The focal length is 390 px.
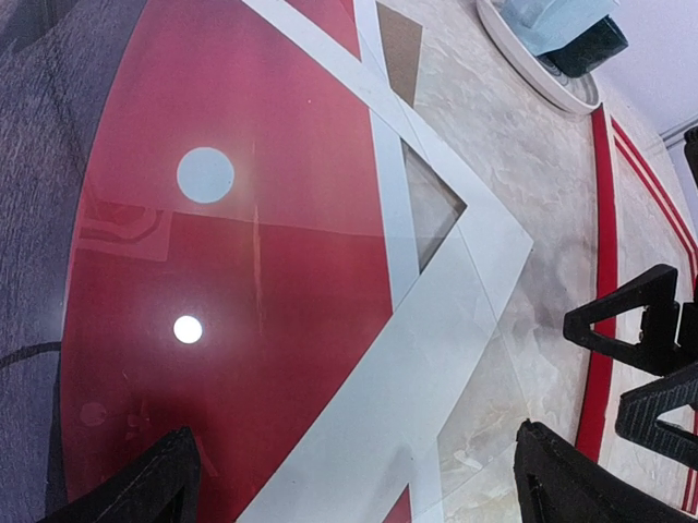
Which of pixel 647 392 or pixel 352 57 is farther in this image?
pixel 352 57

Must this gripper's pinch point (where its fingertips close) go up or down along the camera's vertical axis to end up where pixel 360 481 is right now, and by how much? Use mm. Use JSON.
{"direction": "down", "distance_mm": 35}

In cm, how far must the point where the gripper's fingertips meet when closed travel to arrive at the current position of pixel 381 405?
5.7

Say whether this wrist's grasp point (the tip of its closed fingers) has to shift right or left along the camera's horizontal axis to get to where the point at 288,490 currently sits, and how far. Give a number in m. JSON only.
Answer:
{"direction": "left", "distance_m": 0.024}

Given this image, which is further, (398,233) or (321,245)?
(398,233)

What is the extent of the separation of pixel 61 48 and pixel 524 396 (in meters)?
0.30

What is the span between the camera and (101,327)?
4.43 inches

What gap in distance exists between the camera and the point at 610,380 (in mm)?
216

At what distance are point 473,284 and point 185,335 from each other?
0.14 metres

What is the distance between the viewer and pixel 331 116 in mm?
185

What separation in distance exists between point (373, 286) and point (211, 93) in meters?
0.12

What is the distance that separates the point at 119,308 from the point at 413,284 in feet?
0.41

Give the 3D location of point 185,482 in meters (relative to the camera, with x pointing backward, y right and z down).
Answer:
(-0.085, -0.044, 0.059)

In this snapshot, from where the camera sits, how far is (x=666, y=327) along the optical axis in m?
0.17

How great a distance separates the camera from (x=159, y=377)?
0.12 meters

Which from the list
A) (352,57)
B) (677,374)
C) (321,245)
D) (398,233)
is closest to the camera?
(677,374)

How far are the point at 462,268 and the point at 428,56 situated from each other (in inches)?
6.52

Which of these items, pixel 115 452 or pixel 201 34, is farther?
pixel 201 34

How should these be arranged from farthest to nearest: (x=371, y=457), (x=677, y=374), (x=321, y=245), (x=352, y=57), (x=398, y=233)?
1. (x=352, y=57)
2. (x=398, y=233)
3. (x=321, y=245)
4. (x=371, y=457)
5. (x=677, y=374)

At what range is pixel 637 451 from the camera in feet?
0.78

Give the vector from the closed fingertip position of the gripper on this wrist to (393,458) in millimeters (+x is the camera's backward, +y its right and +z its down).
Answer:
(-50, 16, 30)

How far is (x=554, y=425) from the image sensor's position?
198 mm

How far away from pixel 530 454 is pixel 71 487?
0.466 ft

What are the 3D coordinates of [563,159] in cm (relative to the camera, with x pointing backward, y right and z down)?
(-30.0, 19.0, -9.2)

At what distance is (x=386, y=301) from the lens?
0.545 ft

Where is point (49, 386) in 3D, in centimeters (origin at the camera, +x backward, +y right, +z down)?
(-9.7, -10.1, 4.2)

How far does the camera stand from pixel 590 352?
0.772 feet
